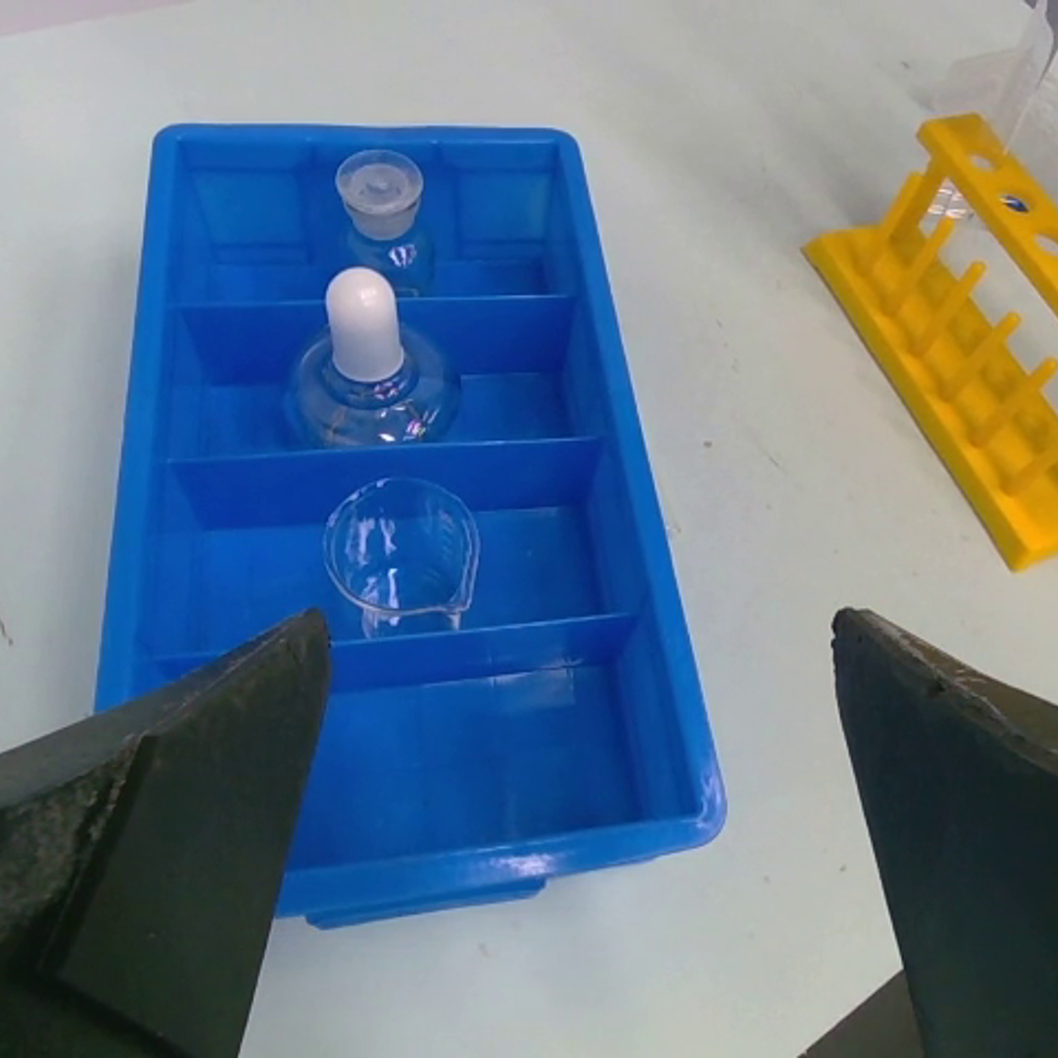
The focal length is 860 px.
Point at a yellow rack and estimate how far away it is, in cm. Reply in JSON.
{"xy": [1021, 468], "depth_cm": 45.9}
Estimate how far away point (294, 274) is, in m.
0.456
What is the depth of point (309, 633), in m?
0.140
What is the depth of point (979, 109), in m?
0.635
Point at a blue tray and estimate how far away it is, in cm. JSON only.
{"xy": [512, 750], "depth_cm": 35.9}
